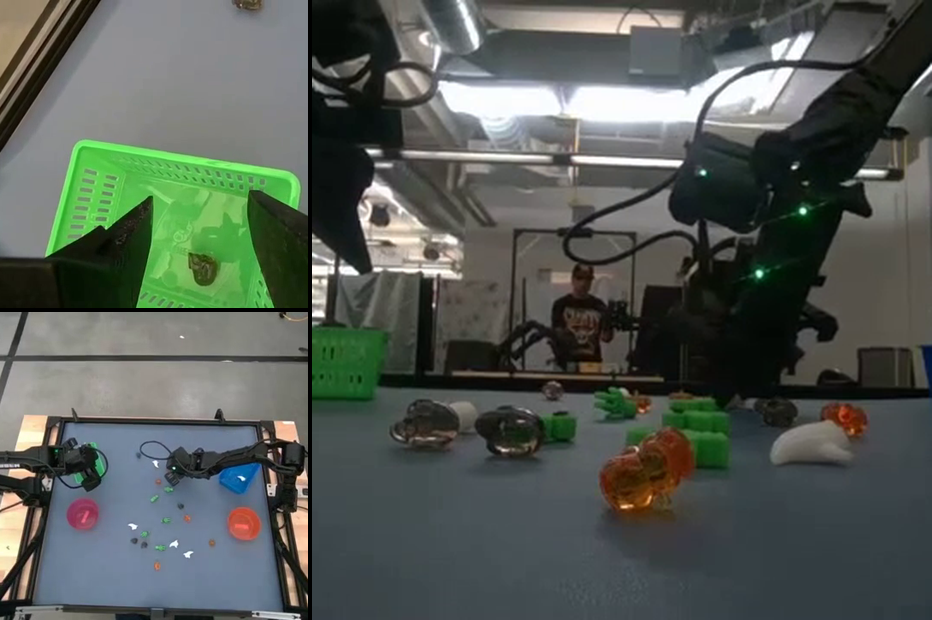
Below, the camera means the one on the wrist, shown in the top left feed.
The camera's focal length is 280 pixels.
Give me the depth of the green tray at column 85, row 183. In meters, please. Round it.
~0.21 m
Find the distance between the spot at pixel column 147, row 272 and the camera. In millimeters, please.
~222 mm
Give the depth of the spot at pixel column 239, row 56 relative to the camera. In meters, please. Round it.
~0.24 m
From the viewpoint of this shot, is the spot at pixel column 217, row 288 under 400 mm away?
yes
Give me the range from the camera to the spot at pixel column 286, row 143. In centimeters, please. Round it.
~21 cm
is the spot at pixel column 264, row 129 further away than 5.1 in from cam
yes
